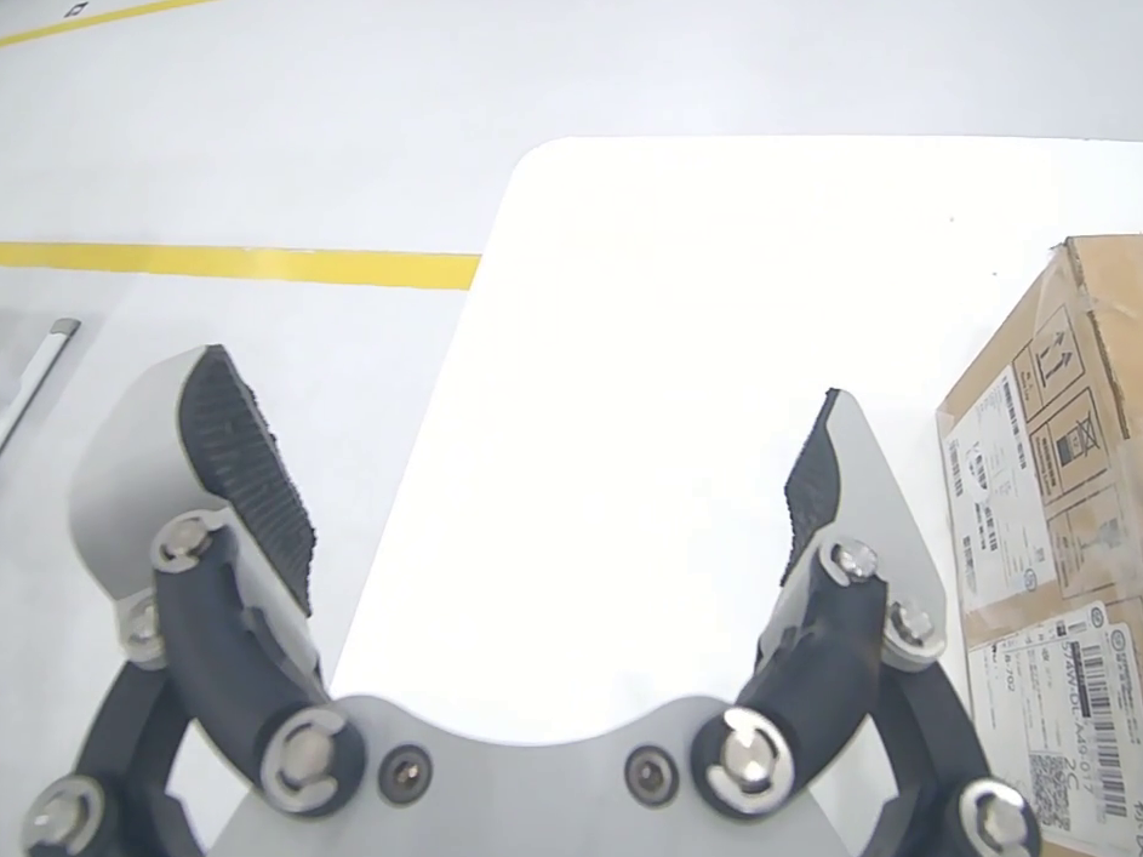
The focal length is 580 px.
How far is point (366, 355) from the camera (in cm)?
126.3
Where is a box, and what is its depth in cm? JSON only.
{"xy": [1135, 443], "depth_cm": 18.5}
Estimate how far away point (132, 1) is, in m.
2.547
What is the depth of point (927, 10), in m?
1.405
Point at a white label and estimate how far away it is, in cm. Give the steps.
Location: (1055, 692)
Edges: (1042, 621), (1086, 852)
Size in pixels = sqrt((1086 - 1042)^2 + (852 - 621)^2) = 235 px
Physical size ≈ 8.2 cm
Depth = focal length * physical size / size in pixels = 580 * 8.2 / 235 = 20.2 cm
